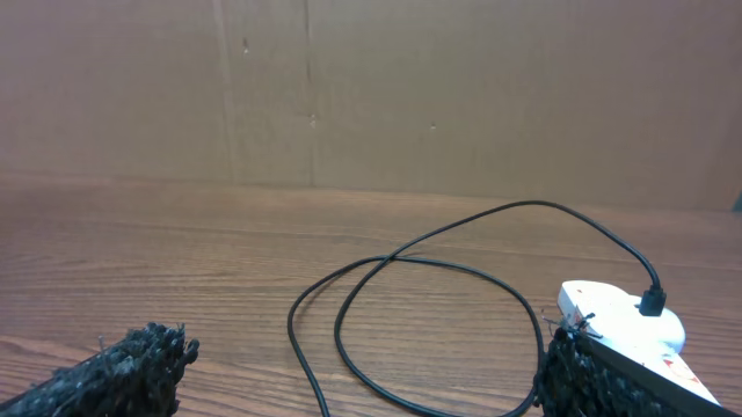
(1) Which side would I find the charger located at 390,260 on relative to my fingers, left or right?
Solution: right
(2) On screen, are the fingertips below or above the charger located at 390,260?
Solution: below
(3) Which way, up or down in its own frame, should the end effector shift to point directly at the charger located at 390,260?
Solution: down
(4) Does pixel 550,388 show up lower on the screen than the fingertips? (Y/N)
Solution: Y
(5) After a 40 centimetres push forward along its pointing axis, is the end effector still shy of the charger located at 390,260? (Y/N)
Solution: N
